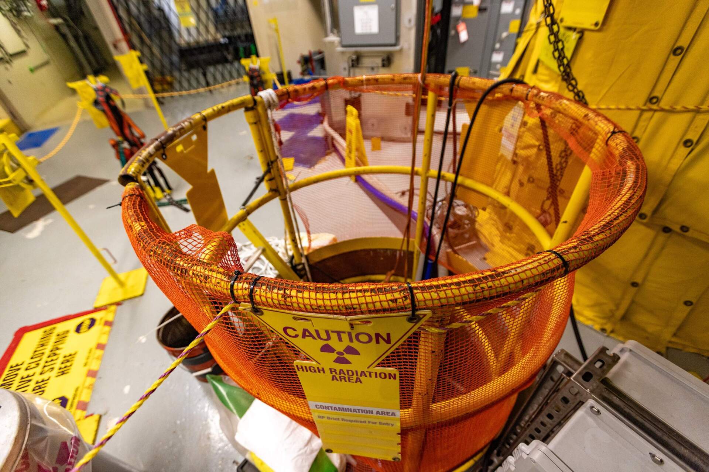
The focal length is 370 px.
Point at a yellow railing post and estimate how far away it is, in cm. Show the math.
Position in the image: (424, 178)
Edges: (414, 279), (432, 92)
Apparent size = √((432 - 414)² + (279 - 92)²) = 188 px
True size ≈ 68.6 cm
Distance = focal length × true size / apparent size = 370 × 68.6 / 188 = 135.0 cm
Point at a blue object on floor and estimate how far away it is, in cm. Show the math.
Position in the image: (35, 138)
Edges: (17, 146), (58, 129)
Apparent size = √((58 - 17)² + (146 - 129)²) = 44 px
True size ≈ 43.2 cm
Distance = focal length × true size / apparent size = 370 × 43.2 / 44 = 363.3 cm
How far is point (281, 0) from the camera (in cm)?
369.0
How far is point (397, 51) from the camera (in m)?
2.771
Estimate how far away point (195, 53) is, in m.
5.167
